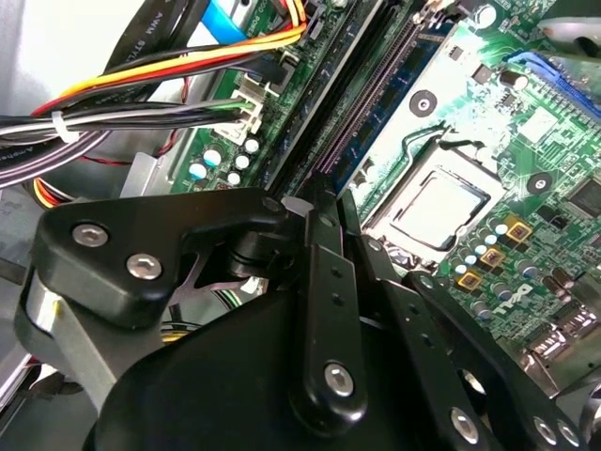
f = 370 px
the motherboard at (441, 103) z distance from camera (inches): 6
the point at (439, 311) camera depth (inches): 4
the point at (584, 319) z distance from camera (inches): 9
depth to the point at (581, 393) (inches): 7
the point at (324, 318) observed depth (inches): 3
